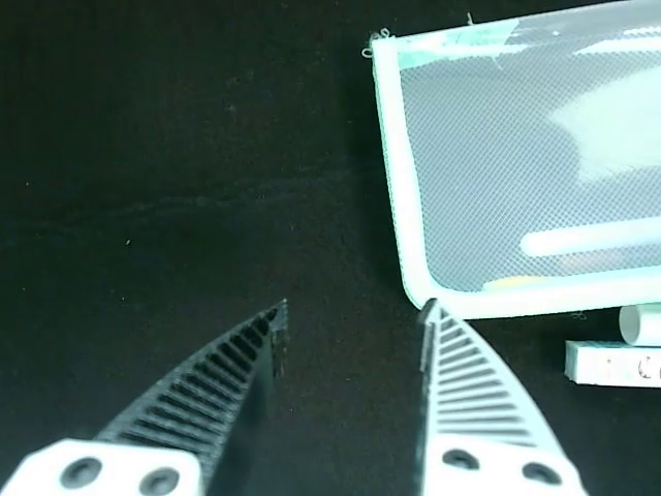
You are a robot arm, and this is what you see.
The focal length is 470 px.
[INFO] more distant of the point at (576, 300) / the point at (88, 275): point at (88, 275)
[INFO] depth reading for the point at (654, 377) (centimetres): 19.4
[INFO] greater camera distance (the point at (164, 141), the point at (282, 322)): point at (164, 141)
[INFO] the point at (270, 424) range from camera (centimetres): 22.3
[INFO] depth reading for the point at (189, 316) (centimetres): 22.3
